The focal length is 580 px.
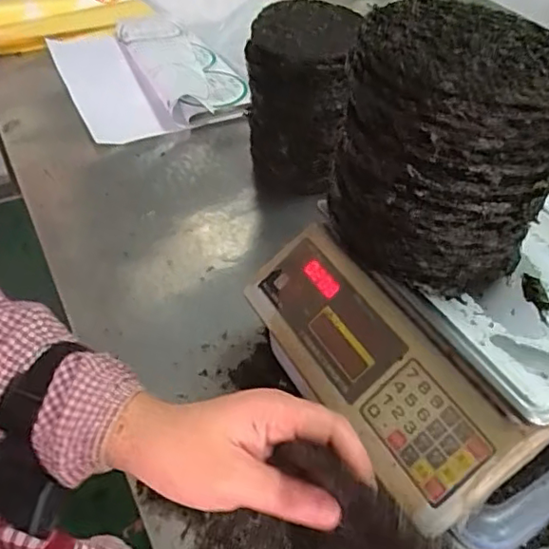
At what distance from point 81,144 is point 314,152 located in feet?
1.615

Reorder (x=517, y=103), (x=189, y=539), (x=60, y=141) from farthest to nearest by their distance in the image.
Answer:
(x=60, y=141) > (x=189, y=539) > (x=517, y=103)

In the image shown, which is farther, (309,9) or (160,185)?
(160,185)

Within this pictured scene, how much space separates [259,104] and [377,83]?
0.556 metres

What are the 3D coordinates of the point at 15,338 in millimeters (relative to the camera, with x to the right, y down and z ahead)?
(-160, 38, 370)

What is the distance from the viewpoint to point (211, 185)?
112.1 centimetres

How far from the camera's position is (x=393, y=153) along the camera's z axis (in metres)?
0.479

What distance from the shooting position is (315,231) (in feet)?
2.156

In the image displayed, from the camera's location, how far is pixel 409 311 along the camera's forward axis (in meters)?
0.566

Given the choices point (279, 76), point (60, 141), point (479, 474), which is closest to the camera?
point (479, 474)

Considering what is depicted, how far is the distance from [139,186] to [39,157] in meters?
0.222

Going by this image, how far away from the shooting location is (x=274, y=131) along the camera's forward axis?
101.7 cm

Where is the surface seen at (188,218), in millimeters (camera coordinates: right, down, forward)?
(-155, -103, 1049)

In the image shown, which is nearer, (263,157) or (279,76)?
(279,76)

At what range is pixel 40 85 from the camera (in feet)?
4.389

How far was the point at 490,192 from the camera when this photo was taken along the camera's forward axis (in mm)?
469

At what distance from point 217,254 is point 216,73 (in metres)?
0.551

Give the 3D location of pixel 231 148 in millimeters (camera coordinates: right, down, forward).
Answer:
(-92, -273, 1228)

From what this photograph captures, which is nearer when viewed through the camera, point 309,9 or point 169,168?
point 309,9

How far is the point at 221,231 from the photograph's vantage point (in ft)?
3.397

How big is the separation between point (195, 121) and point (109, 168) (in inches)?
8.76

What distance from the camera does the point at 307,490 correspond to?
12.75 inches

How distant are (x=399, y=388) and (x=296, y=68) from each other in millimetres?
579
